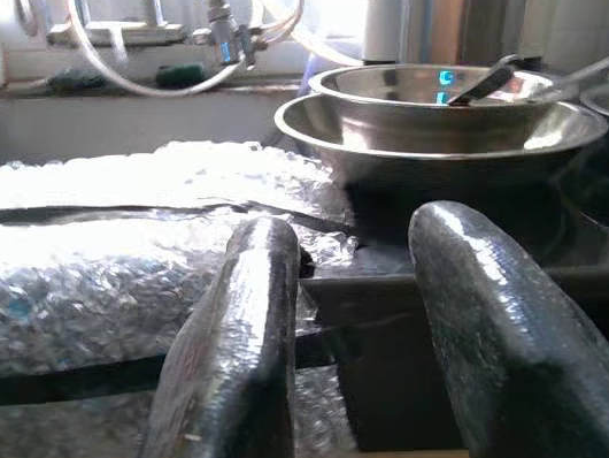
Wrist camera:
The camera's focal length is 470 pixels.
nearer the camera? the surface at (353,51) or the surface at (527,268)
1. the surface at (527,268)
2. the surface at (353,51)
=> 1
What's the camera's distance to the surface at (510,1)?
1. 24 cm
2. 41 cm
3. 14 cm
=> 2
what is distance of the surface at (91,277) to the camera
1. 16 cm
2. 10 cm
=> 1
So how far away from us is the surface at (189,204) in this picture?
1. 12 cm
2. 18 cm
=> 2
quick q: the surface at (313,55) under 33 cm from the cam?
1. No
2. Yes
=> 1
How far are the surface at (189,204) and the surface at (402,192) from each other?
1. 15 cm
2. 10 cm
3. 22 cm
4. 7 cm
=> 2
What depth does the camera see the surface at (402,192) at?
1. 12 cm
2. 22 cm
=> 2
